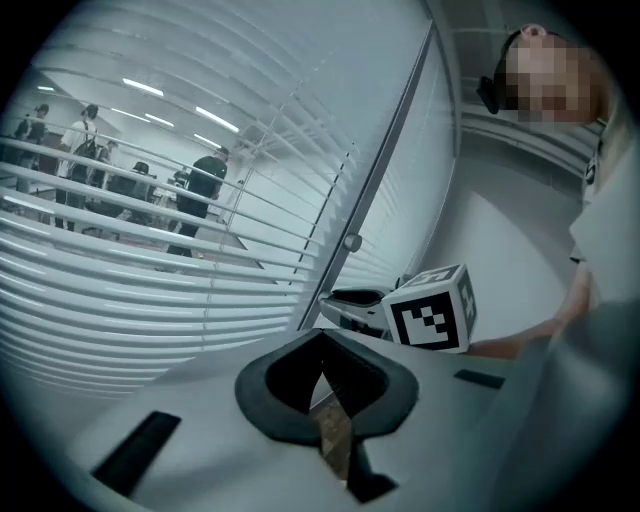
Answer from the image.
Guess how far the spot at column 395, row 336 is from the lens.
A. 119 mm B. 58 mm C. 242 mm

A. 119 mm

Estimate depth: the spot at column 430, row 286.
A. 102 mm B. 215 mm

A. 102 mm

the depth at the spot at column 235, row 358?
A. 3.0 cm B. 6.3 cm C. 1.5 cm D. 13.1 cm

B. 6.3 cm

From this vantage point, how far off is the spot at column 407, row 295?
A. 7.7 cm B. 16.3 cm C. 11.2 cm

C. 11.2 cm

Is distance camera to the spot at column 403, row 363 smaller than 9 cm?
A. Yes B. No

A. Yes

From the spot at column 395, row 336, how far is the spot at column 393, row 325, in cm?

1.2 cm

